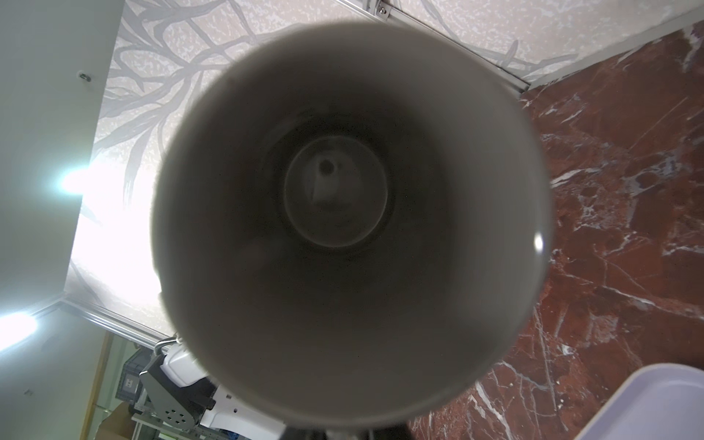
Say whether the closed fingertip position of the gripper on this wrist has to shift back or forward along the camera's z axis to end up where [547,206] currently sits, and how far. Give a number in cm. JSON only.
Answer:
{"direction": "back", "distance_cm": 4.3}

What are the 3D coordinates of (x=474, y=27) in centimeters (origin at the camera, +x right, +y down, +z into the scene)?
(26.5, -36.6, 49.7)

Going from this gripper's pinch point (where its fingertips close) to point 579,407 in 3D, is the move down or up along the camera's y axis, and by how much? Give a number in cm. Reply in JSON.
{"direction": "down", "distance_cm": 11.4}

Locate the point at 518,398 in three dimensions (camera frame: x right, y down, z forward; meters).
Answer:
(0.208, 0.194, 0.291)

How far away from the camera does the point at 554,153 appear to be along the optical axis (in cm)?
39.2

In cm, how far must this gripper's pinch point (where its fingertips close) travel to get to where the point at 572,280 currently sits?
33.2

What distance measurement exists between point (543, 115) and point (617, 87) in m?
0.122

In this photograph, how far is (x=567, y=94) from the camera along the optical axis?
421mm

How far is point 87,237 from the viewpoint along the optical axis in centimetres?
71.7

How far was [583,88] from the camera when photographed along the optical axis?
39.2cm

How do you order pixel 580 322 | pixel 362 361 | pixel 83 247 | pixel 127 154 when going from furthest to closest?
1. pixel 83 247
2. pixel 127 154
3. pixel 580 322
4. pixel 362 361

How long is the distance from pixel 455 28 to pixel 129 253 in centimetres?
100.4

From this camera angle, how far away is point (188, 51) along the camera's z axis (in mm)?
612

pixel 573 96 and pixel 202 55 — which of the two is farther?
pixel 202 55

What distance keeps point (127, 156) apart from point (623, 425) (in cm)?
98.5

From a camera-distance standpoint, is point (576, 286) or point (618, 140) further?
point (618, 140)

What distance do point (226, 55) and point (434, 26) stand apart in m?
0.494

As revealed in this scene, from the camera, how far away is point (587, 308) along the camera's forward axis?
0.261m

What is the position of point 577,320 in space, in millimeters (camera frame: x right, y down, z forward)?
(254, 99, 266)

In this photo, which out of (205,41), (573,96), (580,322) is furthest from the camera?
(205,41)

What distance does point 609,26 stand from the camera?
371mm

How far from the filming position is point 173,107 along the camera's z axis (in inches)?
25.14

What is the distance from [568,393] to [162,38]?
0.956 m

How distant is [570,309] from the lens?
0.912 feet

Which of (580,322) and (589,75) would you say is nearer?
(580,322)

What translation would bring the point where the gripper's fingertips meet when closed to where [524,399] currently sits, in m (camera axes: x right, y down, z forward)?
(0.210, 0.140, 0.189)

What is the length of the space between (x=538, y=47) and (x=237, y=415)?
0.802 meters
